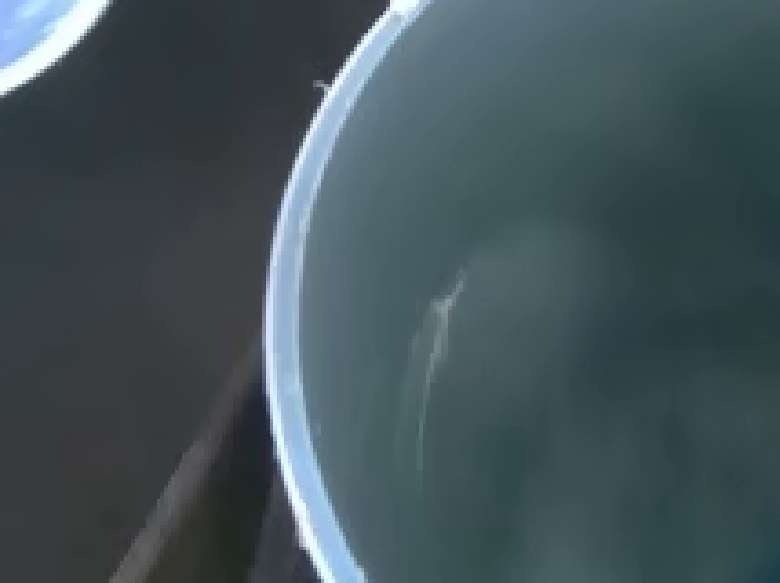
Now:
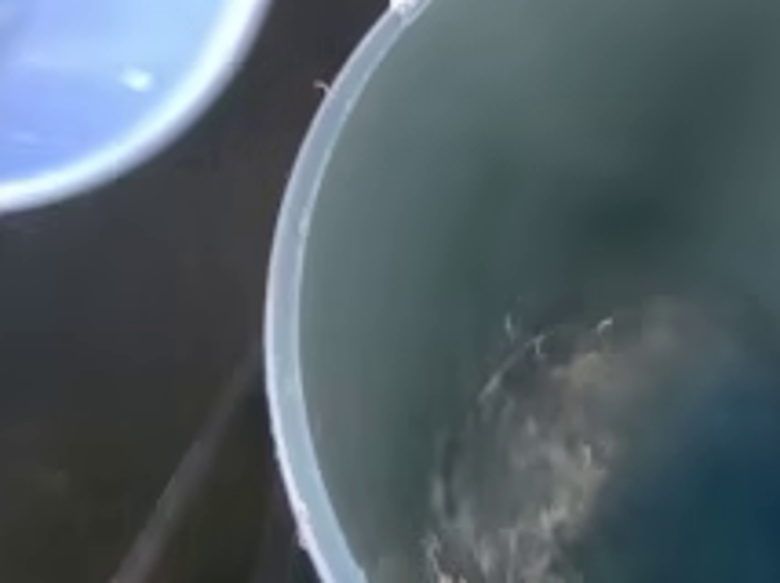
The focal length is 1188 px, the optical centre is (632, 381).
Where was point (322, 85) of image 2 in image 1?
[322, 85]
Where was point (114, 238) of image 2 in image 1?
[139, 223]
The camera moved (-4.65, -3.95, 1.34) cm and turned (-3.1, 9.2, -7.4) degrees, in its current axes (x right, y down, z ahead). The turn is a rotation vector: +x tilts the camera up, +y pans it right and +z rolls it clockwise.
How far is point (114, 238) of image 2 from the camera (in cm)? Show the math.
Same point in image 1: (139, 223)
Lens distortion: small
Corrected for the turn = (139, 223) rotated by (3.1, -9.2, 7.4) degrees = (-77, 59)
Shift in x = -77 - 114 = -191 px
Pixels from centre = -77 - 632 = -709 px
Depth = (focal length × move right - pixels from centre × move ahead) / shift = (1188 × (-4.65) - (-709) × 1.34) / (-191) = (-5524.2 - (-950.06)) / (-191) = -4574.14 / (-191) = 23.9 cm
